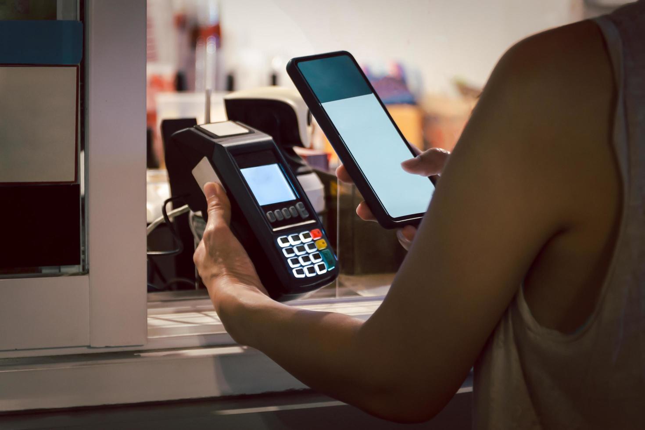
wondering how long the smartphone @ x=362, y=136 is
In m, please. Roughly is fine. 0.15 m
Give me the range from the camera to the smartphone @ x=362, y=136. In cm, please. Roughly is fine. 75 cm
